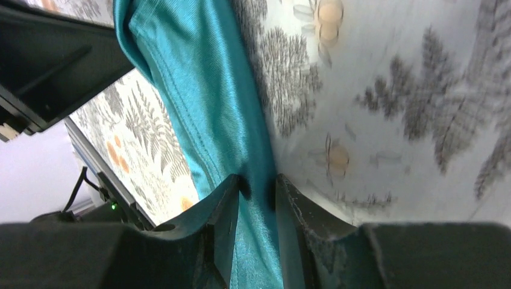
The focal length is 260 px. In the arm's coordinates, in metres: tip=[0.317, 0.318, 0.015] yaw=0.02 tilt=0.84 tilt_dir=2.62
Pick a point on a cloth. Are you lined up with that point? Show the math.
Cloth: pixel (178, 35)
Where the gripper would land if lowered vertically: (256, 179)
Offset right in the image ~ -0.056 m
Offset up in the image ~ 0.074 m
Image right, in the arm's axes = (cos(yaw), sin(yaw)) = (cos(0.02), sin(0.02)) = (1.000, 0.020)
Image up, in the arm's axes = (-sin(yaw), cos(yaw)) = (-0.020, 1.000)
Move = offset right * image right + offset up * image up = -0.056 * (1.000, 0.020) + 0.074 * (-0.020, 1.000) = (-0.057, 0.073) m
Goal = tip + move = (0.317, 0.318) + (-0.057, 0.073) = (0.260, 0.391) m
Length of the move = sqrt((-0.057)**2 + 0.073**2) = 0.093 m
Lined up (within 0.02 m)? 0.093 >= 0.02, so no
